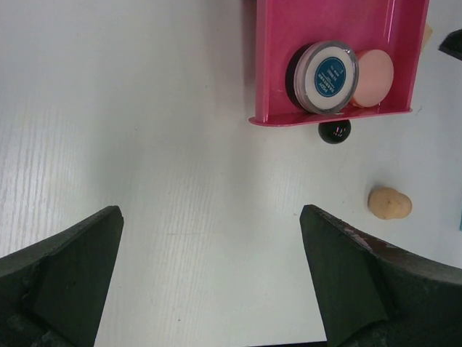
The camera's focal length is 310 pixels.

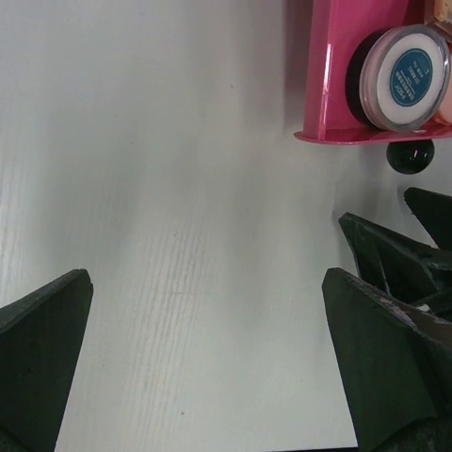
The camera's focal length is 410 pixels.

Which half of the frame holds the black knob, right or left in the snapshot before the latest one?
right
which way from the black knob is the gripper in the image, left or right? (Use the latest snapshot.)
left
